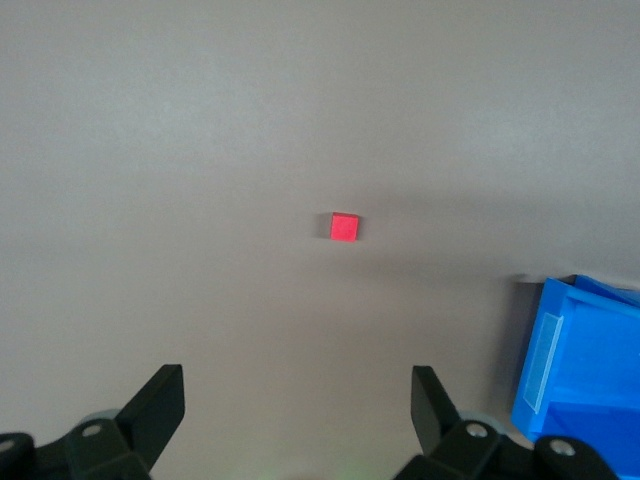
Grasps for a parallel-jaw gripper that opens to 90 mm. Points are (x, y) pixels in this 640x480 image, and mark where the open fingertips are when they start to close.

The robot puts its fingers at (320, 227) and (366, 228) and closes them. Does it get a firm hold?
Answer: Yes

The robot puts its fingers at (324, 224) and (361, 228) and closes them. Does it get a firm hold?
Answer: Yes

